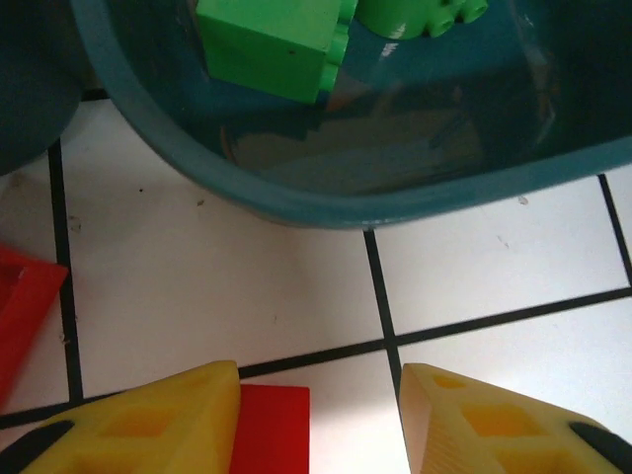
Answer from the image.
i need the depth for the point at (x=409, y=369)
About 8.7 cm
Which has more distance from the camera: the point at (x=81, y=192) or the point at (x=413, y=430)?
The point at (x=81, y=192)
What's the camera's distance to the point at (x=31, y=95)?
About 11.1 cm
